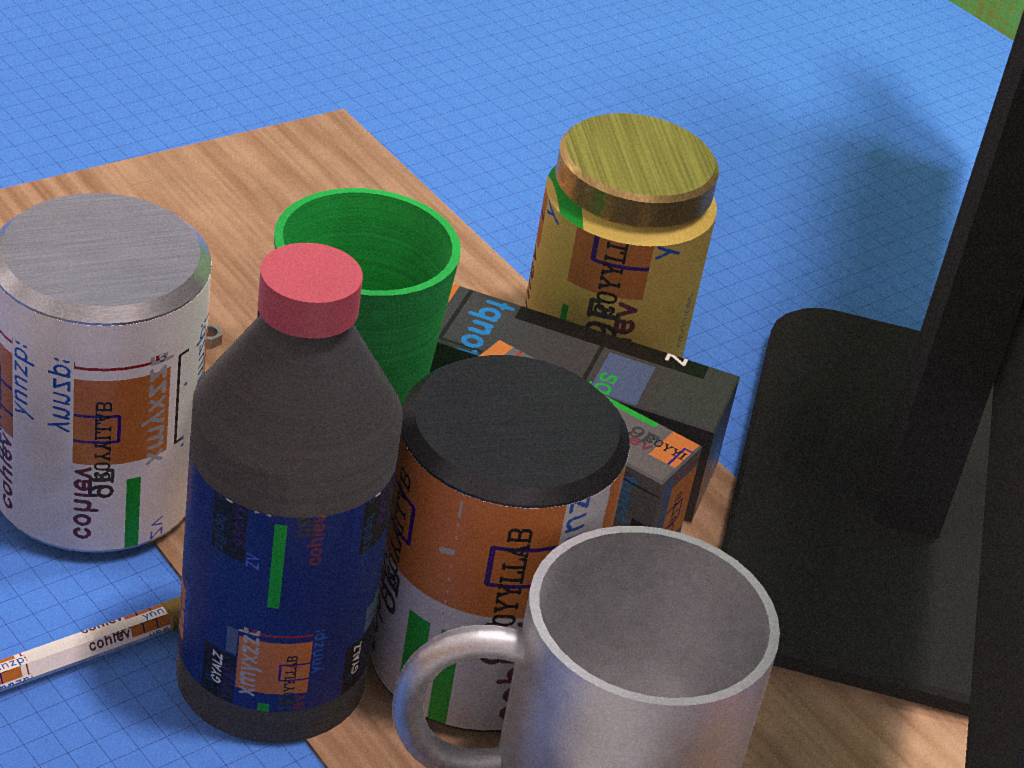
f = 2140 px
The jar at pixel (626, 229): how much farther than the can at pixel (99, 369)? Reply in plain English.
11.0 centimeters more distance.
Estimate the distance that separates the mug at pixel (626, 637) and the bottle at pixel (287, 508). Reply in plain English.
About 12.9 centimeters, straight-line.
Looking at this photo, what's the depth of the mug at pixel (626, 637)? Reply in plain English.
Around 70.0 centimeters.
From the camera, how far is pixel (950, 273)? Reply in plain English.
Close to 76.9 centimeters.
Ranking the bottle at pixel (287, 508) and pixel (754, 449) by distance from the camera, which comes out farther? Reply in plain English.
Pixel (754, 449).
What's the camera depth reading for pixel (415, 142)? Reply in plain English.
The depth is 101.3 centimeters.
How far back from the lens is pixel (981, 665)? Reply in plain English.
The camera is 64.7 centimeters from pixel (981, 665).
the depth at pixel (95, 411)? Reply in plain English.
It's 71.8 centimeters away.
